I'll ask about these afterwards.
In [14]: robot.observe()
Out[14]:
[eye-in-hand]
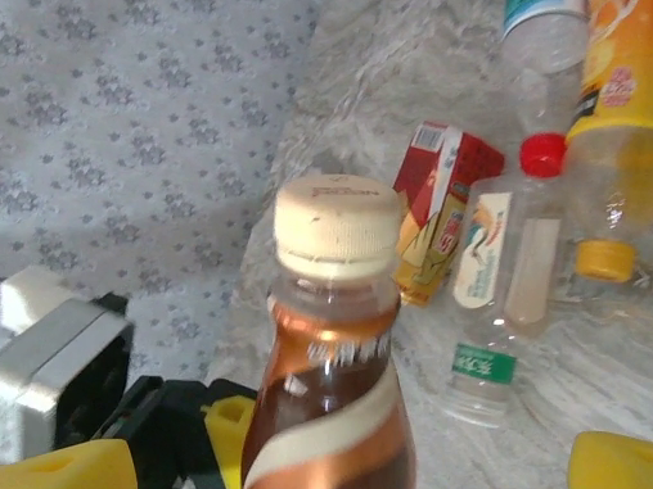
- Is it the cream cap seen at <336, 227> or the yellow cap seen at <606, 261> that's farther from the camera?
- The yellow cap.
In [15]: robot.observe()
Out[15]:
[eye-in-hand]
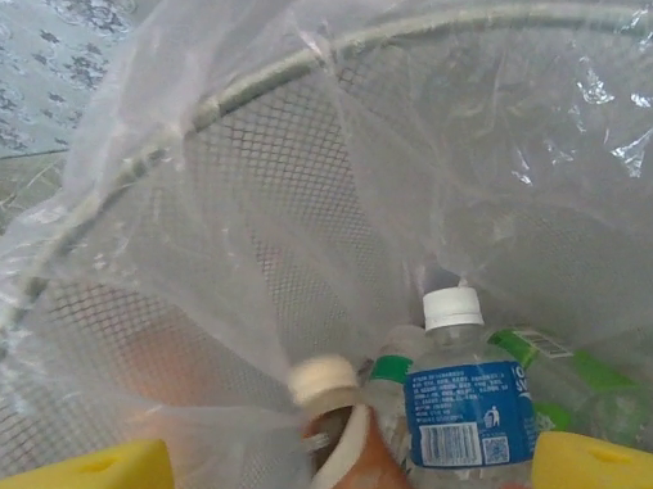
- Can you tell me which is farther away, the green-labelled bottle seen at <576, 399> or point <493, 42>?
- The green-labelled bottle seen at <576, 399>.
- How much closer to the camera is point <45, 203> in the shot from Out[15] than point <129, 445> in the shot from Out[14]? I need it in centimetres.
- 3.4 cm.
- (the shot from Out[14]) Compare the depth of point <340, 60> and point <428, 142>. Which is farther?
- Point <340, 60>.
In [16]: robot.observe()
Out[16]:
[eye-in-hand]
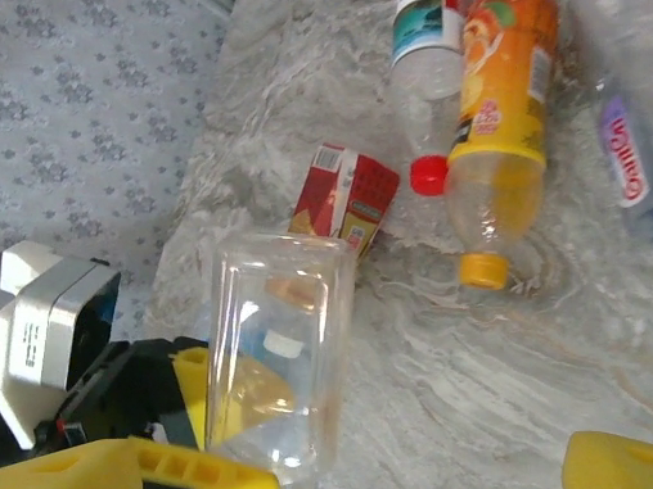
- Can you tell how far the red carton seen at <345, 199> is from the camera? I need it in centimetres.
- 39.6 cm.
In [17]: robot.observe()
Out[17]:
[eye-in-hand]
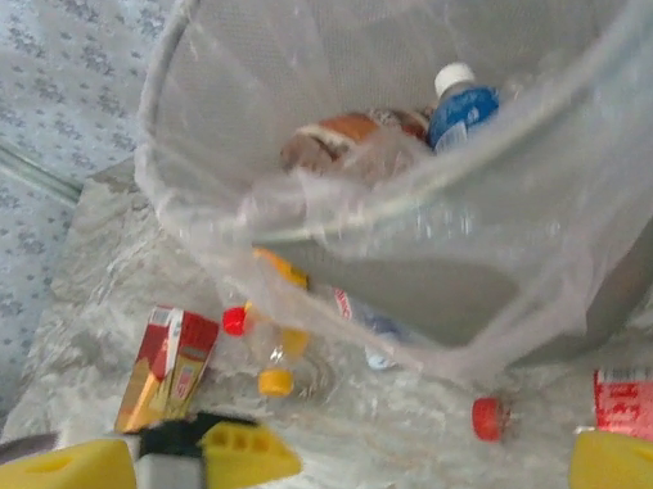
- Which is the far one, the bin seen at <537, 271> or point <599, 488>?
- The bin seen at <537, 271>.
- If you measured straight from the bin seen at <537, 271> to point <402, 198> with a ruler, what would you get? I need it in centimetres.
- 6.3 cm.
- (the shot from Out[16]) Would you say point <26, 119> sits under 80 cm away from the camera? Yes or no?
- Yes.
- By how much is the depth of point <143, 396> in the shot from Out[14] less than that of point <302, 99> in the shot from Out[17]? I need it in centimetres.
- 12.9 cm.
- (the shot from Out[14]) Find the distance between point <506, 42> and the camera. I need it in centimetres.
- 36.6 cm.
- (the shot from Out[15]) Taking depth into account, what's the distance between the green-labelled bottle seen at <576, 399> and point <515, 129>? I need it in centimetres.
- 16.7 cm.
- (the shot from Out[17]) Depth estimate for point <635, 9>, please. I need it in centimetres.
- 13.0 cm.
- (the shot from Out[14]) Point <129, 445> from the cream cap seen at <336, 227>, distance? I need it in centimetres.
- 12.8 cm.
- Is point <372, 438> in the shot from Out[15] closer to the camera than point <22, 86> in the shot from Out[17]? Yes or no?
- Yes.
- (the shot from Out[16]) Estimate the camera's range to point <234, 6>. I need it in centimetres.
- 79.6 cm.
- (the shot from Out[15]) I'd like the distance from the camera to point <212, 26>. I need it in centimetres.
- 14.3 cm.
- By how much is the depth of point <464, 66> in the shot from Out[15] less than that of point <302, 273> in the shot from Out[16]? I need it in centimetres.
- 6.9 cm.
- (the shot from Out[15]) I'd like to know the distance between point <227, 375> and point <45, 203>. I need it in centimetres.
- 9.8 cm.
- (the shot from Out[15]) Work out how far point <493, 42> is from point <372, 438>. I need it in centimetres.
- 16.5 cm.
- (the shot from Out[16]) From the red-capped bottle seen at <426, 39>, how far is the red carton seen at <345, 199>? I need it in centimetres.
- 13.4 cm.
